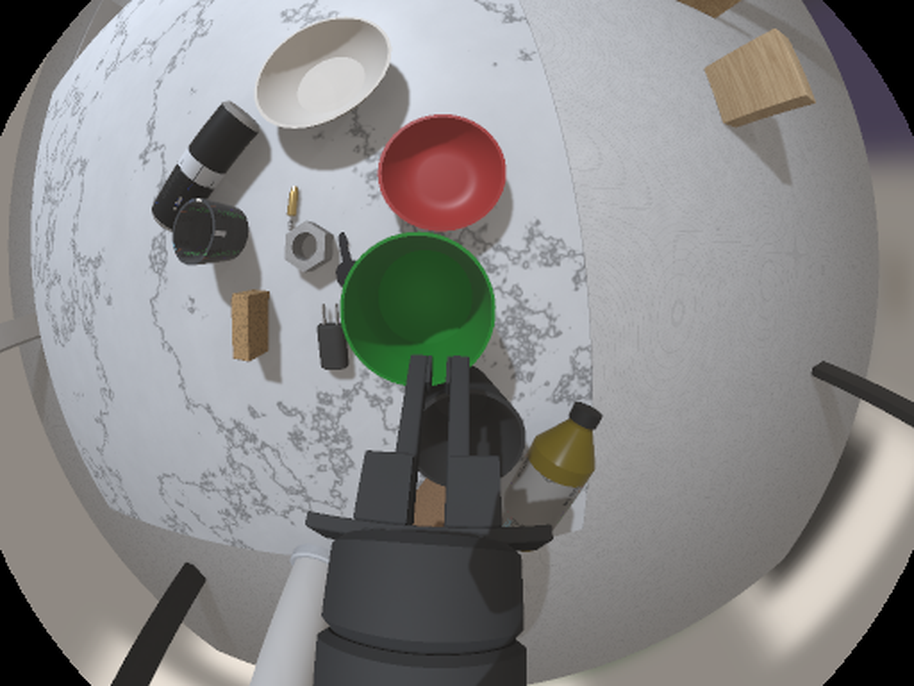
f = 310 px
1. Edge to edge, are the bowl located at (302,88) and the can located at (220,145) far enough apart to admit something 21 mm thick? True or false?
False
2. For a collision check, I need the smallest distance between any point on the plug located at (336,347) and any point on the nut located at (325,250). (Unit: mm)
32 mm
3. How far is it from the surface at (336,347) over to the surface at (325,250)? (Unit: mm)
83 mm
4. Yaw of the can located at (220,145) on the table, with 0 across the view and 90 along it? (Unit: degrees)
43°
